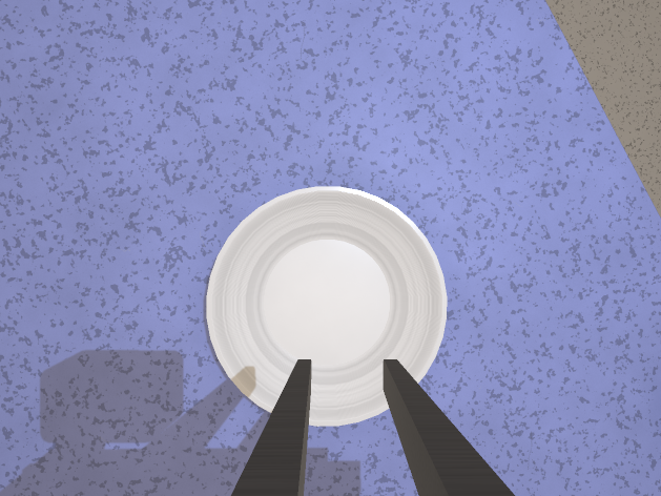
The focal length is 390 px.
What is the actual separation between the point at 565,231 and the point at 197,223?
0.27m

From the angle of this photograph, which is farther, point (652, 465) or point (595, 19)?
point (595, 19)

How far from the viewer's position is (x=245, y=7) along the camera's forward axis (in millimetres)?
279

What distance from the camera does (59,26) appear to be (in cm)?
27.5

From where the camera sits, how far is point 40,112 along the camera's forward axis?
275mm

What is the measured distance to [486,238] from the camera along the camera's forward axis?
0.29 metres

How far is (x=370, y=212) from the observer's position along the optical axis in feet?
0.87

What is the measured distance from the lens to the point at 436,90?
0.28 meters

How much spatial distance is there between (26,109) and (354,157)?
233 mm

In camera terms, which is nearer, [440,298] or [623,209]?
[440,298]

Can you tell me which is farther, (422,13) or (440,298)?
(422,13)

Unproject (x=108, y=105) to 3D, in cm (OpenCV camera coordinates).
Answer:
(-15.7, -10.1, 27.7)

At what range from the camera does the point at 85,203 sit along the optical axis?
277 millimetres

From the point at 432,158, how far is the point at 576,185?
11.0 centimetres

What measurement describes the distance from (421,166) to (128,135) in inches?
8.32

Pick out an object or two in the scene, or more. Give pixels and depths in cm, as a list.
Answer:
- plate [326,301]: 28.0 cm

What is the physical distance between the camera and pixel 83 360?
0.28m

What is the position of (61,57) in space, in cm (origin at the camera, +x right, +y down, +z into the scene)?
(-18.9, -13.4, 27.5)
